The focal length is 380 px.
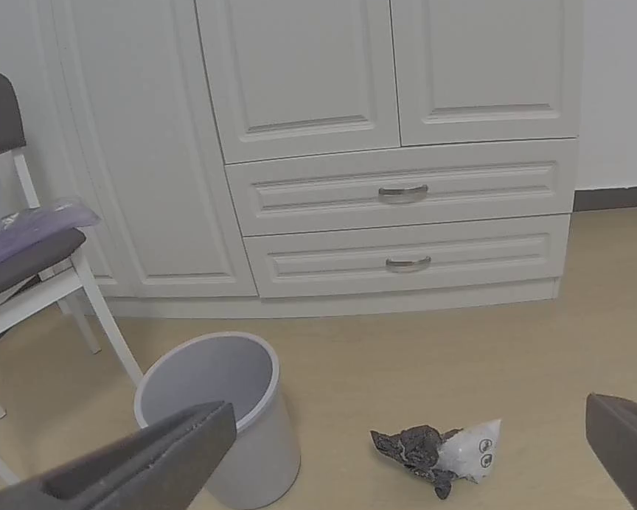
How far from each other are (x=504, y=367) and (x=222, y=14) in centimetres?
95.5

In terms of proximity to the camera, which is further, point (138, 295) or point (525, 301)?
point (138, 295)

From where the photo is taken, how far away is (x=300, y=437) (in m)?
0.728

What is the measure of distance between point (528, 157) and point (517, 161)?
0.085 ft

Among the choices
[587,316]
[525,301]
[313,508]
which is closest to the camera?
[313,508]

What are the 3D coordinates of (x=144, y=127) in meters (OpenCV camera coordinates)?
(-0.418, -0.287, 0.853)

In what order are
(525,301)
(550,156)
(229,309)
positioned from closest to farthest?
(550,156) < (525,301) < (229,309)

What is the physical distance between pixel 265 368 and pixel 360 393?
258 mm

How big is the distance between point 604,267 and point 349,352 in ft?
2.677

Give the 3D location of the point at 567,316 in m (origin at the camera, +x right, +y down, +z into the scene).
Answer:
(0.620, 0.170, 0.834)

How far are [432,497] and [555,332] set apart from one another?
1.637 feet

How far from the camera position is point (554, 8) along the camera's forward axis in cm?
55.7

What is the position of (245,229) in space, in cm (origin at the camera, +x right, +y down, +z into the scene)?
(-17.7, -6.0, 94.0)

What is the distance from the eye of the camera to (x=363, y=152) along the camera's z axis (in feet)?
2.587

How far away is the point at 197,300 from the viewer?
3.597ft

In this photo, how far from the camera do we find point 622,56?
3.141ft

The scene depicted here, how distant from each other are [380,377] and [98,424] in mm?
660

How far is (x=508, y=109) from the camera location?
26.92 inches

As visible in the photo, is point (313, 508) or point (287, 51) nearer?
point (313, 508)

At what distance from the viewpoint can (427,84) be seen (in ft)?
2.270

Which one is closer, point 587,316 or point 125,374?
point 587,316

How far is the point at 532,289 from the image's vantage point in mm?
890

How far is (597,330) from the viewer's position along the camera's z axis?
76.1 cm
